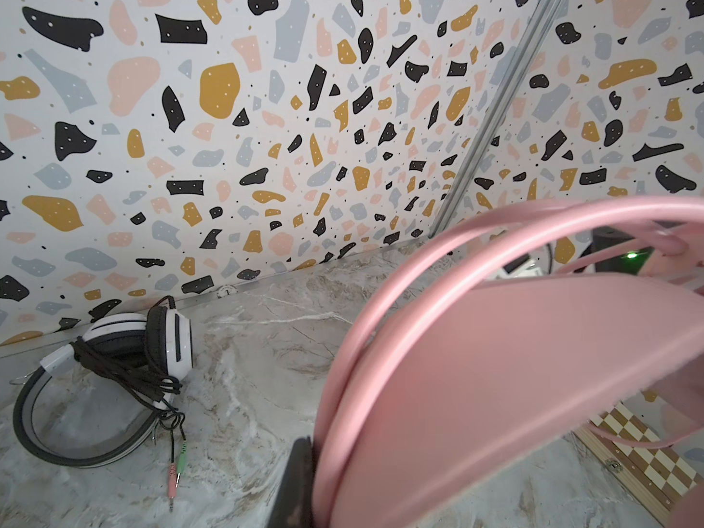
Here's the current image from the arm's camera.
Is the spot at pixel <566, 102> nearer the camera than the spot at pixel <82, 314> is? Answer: no
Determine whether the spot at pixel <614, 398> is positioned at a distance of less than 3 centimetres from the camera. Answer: no
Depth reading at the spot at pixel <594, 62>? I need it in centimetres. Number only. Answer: 66.3
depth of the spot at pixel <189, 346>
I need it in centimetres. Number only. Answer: 42.6
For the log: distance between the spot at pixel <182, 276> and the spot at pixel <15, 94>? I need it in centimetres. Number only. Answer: 31.3
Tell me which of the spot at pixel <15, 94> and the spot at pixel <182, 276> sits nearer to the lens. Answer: spot at pixel <15, 94>
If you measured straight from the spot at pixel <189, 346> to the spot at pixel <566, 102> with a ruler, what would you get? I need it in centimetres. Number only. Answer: 82.2
